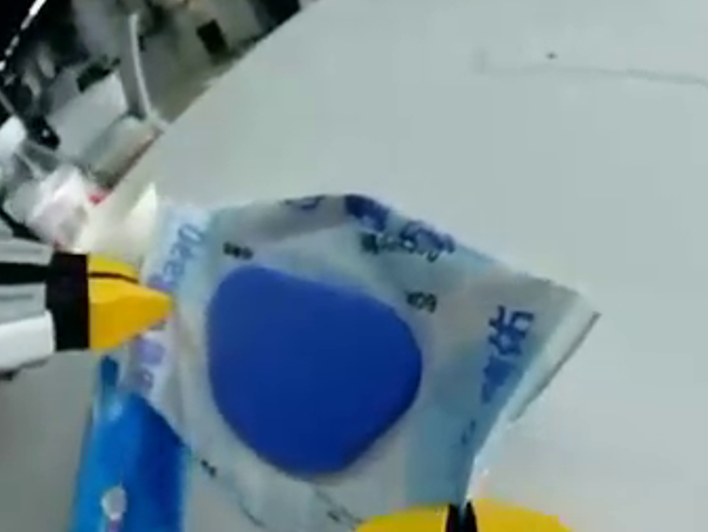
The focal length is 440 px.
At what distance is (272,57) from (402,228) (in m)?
0.555

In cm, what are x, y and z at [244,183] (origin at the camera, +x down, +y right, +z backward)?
(-7.0, -9.5, -36.9)

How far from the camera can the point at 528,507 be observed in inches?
5.37

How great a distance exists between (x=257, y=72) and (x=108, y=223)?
382 mm

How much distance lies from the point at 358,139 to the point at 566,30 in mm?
231

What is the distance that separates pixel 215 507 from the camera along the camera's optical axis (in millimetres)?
191

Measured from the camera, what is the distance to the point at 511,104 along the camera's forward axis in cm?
29.5

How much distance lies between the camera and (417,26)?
469 millimetres

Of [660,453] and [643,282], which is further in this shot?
[643,282]

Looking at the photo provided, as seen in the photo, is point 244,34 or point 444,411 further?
point 244,34

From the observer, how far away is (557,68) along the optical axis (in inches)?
12.11

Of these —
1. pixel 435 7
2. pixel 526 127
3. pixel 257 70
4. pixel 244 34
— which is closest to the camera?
pixel 526 127

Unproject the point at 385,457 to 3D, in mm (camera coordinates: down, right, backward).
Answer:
(62, 9, -135)

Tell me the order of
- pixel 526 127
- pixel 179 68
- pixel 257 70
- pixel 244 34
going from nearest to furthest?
pixel 526 127 < pixel 257 70 < pixel 244 34 < pixel 179 68

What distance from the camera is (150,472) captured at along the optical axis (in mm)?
216

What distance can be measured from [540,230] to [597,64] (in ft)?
0.634

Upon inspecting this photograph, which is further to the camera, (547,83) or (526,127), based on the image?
(547,83)

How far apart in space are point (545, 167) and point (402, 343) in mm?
162

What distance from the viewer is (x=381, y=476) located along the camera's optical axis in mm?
134

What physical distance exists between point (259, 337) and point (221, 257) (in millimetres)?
50

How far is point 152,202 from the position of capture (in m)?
0.258

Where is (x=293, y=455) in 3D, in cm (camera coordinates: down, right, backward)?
(7.1, -2.6, -15.8)

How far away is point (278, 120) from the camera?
16.81 inches
